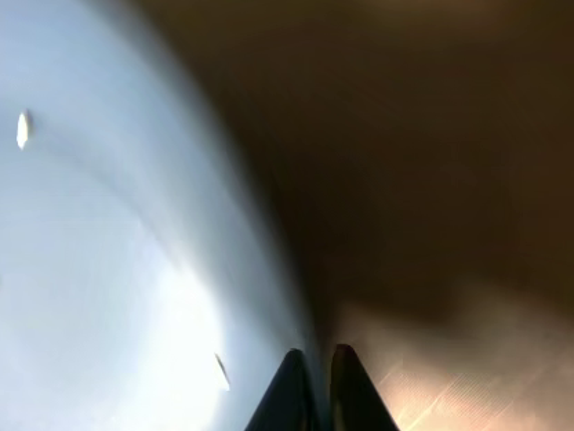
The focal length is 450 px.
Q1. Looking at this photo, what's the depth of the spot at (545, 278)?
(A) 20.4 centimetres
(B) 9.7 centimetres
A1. B

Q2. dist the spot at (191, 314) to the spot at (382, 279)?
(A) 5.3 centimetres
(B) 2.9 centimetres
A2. A

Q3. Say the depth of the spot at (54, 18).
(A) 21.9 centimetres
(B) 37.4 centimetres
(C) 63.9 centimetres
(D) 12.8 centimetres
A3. D

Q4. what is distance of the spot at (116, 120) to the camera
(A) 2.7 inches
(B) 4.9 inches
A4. B

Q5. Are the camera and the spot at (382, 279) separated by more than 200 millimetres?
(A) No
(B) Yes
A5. A

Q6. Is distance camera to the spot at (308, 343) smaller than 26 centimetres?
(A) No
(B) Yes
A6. B

